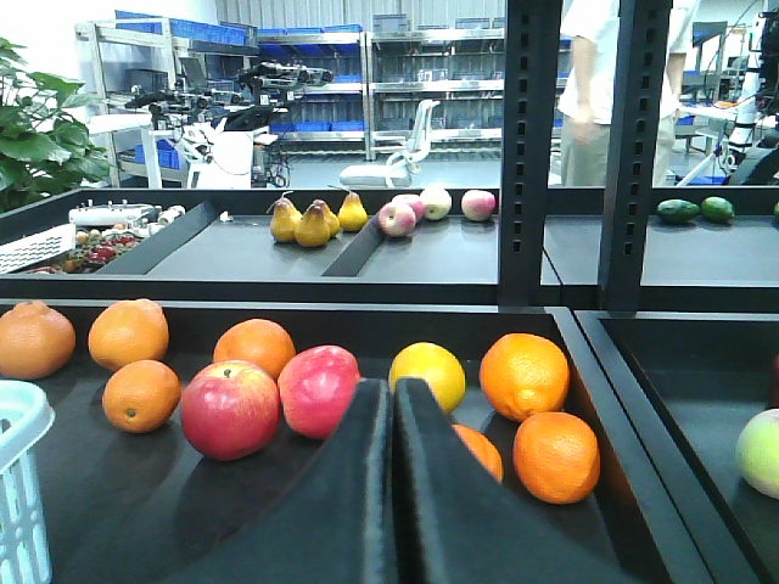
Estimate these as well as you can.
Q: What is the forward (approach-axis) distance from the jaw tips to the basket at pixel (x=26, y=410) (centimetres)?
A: 24.3 centimetres or so.
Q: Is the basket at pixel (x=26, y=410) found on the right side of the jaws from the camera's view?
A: No
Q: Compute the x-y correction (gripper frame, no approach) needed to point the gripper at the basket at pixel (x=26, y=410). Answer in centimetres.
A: It's 23.9 centimetres left and 15.8 centimetres down in the gripper's frame.
